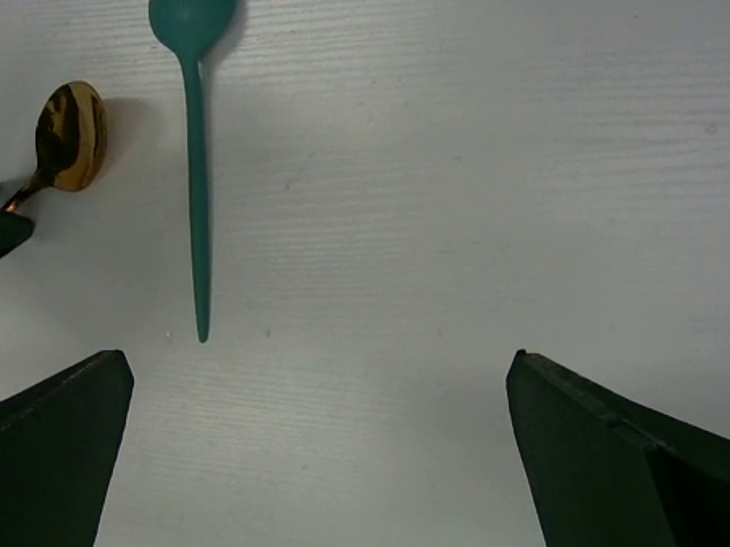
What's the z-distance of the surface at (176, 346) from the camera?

I'd say 30.7 cm.

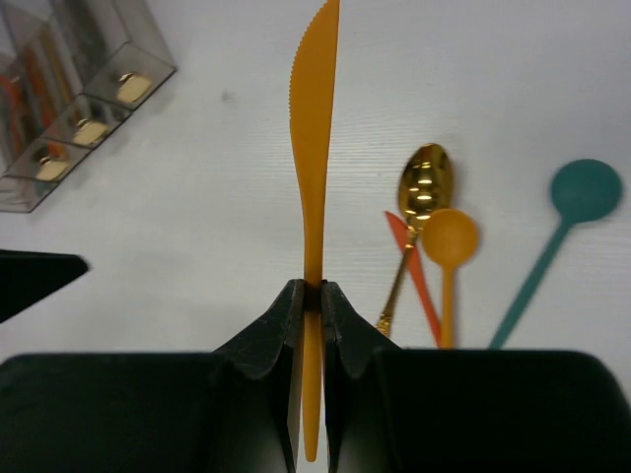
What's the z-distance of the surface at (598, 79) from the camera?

I'd say 26.0 cm.

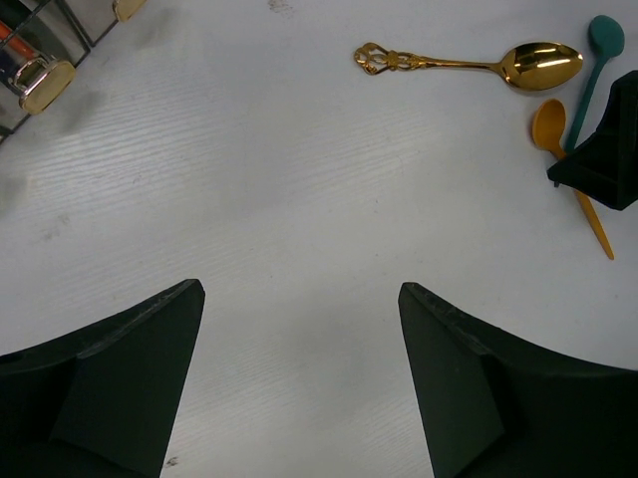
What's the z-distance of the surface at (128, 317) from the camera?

I'd say 10.3 cm.

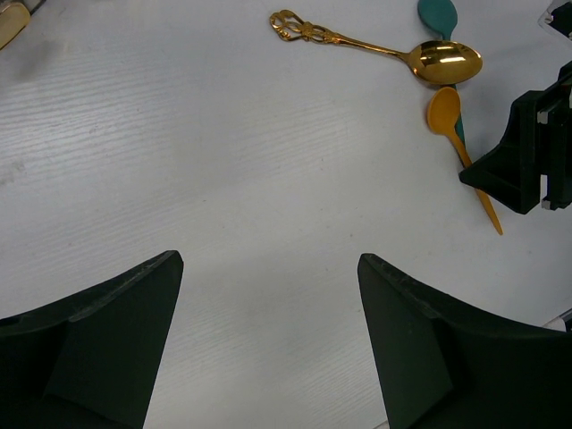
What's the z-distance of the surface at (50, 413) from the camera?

I'd say 7.0 cm.

